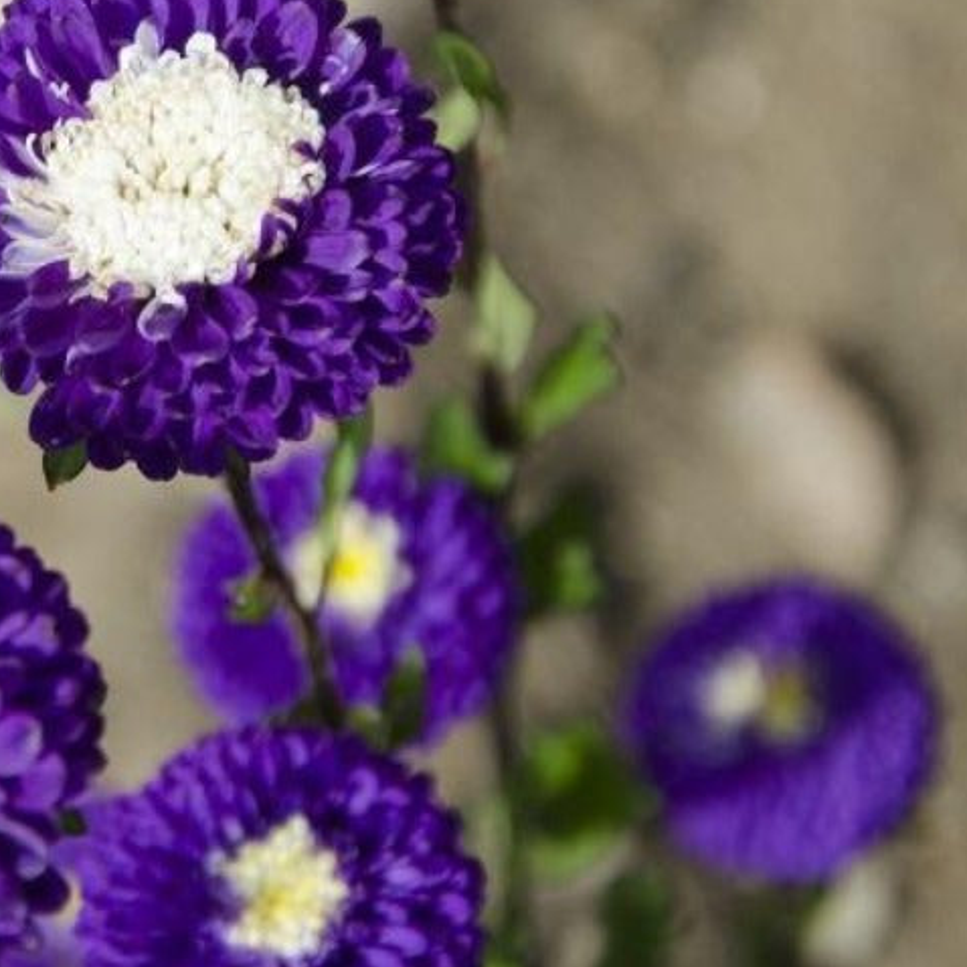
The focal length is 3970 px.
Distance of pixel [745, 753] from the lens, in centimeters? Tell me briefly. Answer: Pixel [745, 753] lies at roughly 47.9 centimeters from the camera.
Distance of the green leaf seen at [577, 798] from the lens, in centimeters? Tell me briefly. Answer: The green leaf seen at [577, 798] lies at roughly 46.8 centimeters from the camera.
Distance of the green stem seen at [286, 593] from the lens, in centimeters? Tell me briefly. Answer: The green stem seen at [286, 593] lies at roughly 37.4 centimeters from the camera.
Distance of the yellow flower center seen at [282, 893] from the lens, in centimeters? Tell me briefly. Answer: The yellow flower center seen at [282, 893] lies at roughly 36.2 centimeters from the camera.
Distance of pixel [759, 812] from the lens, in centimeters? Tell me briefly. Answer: Pixel [759, 812] lies at roughly 47.4 centimeters from the camera.
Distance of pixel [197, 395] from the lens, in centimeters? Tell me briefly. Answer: Pixel [197, 395] lies at roughly 33.5 centimeters from the camera.
